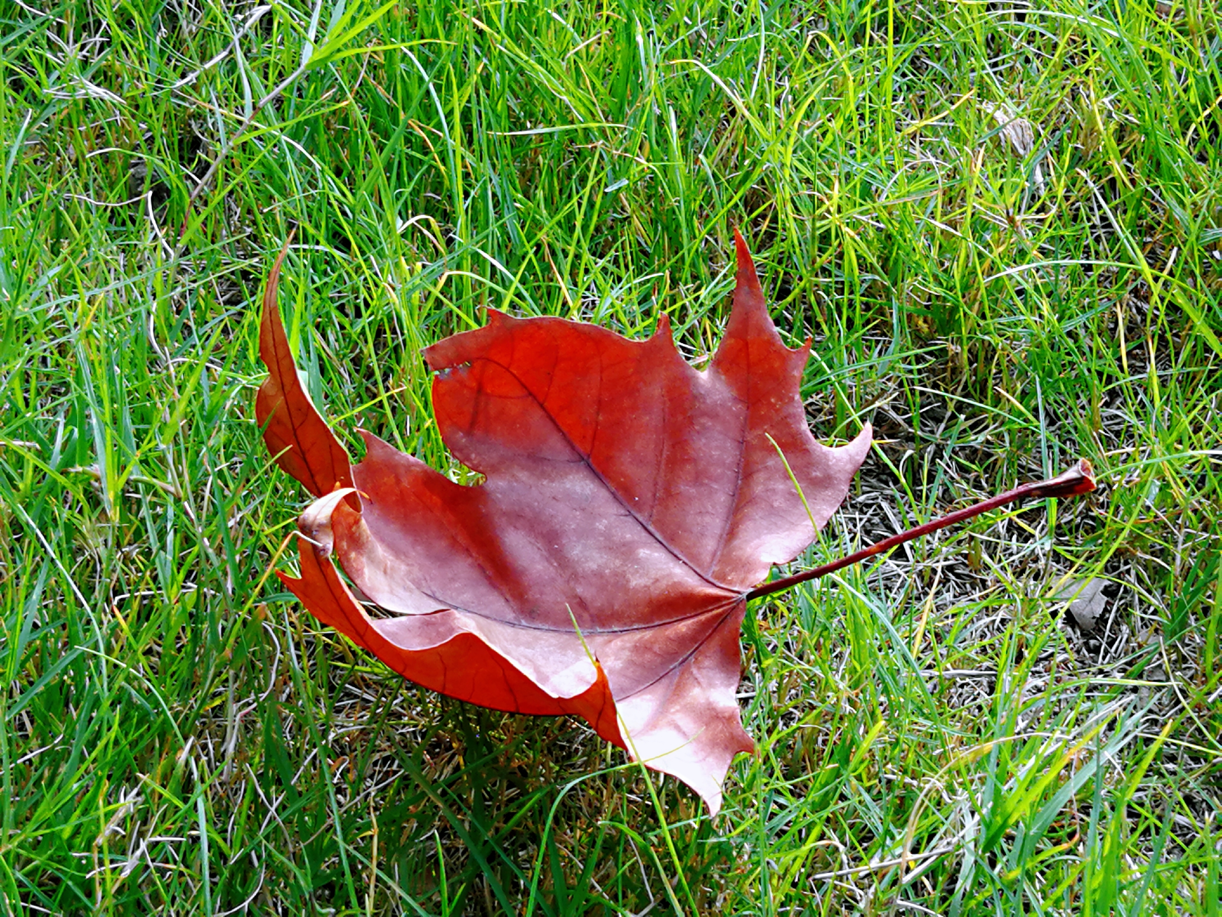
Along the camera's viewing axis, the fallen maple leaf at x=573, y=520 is 19.1 inches out.
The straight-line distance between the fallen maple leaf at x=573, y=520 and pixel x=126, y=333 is 6.5 inches.
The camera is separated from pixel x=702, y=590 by 18.9 inches.
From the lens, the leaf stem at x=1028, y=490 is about 18.5 inches away.
